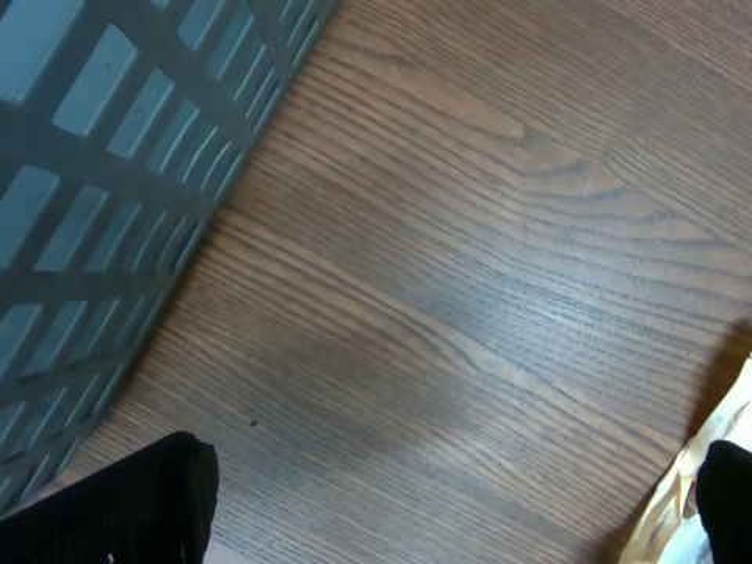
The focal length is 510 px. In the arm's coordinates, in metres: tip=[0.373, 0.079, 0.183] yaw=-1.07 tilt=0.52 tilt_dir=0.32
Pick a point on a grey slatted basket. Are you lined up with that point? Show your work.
Grey slatted basket: at (86, 151)
Going straight down, the gripper lands at: (416, 360)
Error right in the picture ≈ -0.092 m
Error up in the picture ≈ 0.069 m
Picture right, in the arm's axes = (cos(yaw), sin(yaw)) = (cos(-1.07), sin(-1.07)) = (0.480, -0.877)
Picture up, in the arm's axes = (-sin(yaw), cos(yaw)) = (0.877, 0.480)
Move = error right × picture right + error up × picture up = -0.092 × (0.480, -0.877) + 0.069 × (0.877, 0.480) = (0.016, 0.114) m
Target = tip + move = (0.373, 0.079) + (0.016, 0.114) = (0.389, 0.193) m
Length of the move = √(0.016² + 0.114²) = 0.115 m
Lined up (within 0.02 m)? 0.115 ≥ 0.02, so no
